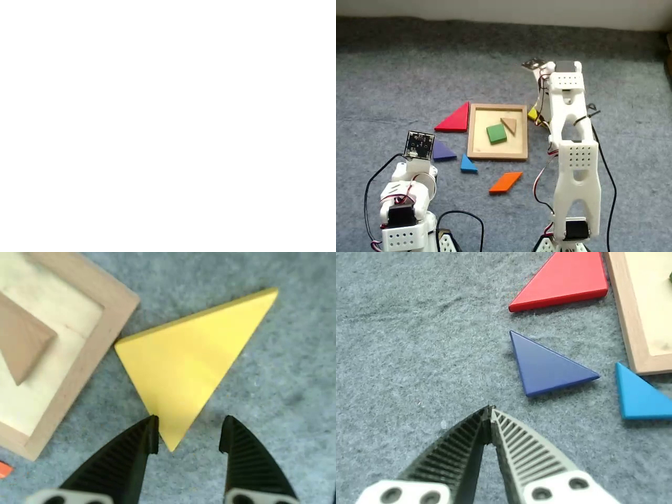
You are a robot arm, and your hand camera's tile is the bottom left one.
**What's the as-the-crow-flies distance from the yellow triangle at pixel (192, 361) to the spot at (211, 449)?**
about 6.3 cm

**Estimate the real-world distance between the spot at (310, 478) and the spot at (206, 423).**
about 7.5 cm

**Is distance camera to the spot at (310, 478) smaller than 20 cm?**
yep

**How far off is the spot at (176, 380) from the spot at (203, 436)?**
about 4.4 cm

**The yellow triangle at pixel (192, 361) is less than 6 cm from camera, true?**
nope

